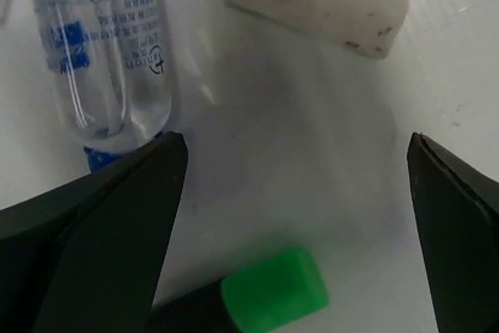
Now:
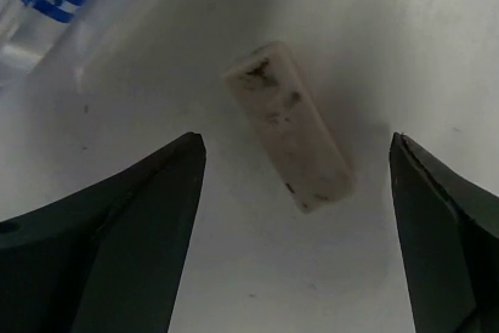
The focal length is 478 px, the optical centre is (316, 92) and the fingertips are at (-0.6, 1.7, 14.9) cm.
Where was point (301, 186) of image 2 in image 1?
[360, 34]
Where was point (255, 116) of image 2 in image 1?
[272, 6]
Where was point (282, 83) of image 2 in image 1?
out of view
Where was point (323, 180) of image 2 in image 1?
[373, 15]
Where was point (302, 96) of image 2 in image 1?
out of view
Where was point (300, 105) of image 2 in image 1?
out of view
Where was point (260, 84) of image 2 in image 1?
out of view
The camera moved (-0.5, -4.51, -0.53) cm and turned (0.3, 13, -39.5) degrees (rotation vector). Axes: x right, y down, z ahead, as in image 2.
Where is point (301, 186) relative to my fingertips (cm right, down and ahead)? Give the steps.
In image 1: (360, 34)
Lens distortion: small
With the camera's turn undone = (360, 34) rotated by (-0.3, -13, 39.5) degrees = (286, 42)
Parallax in y = 42 - 186 = -144 px
Pixels from centre = 42 - 92 = -50 px
Depth = (focal length * move down - pixels from centre * move ahead) / parallax = (478 * (-4.51) - (-50) * (-0.53)) / (-144) = (-2155.78 - 26.5) / (-144) = -2182.28 / (-144) = 15.2 cm
Right of the camera = (x - centre x) * depth / focal length = (301 - 316) * 15.2 / 478 = -0.5 cm
Down from the camera = (y - centre y) * depth / focal length = (186 - 92) * 15.2 / 478 = 3.0 cm
Offset = (right, down, depth) - fingertips = (-0.5, 3.0, 15.2) - (-0.6, 1.7, 14.9) = (0.1, 1.3, 0.3) cm
Between the fingers? maybe
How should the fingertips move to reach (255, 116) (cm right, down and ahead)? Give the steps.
In image 1: (272, 6)
Lens distortion: small
With the camera's turn undone = (272, 6) rotated by (-0.3, -13, 39.5) degrees = (235, -40)
Parallax in y = -40 - 116 = -156 px
Pixels from centre = -40 - 92 = -132 px
Depth = (focal length * move down - pixels from centre * move ahead) / parallax = (478 * (-4.51) - (-132) * (-0.53)) / (-156) = (-2155.78 - 69.96) / (-156) = -2225.74 / (-156) = 14.3 cm
Right of the camera = (x - centre x) * depth / focal length = (255 - 316) * 14.3 / 478 = -1.8 cm
Down from the camera = (y - centre y) * depth / focal length = (116 - 92) * 14.3 / 478 = 0.7 cm
Offset = (right, down, depth) - fingertips = (-1.8, 0.7, 14.3) - (-0.6, 1.7, 14.9) = (-1.2, -1.0, -0.6) cm
Between the fingers? maybe
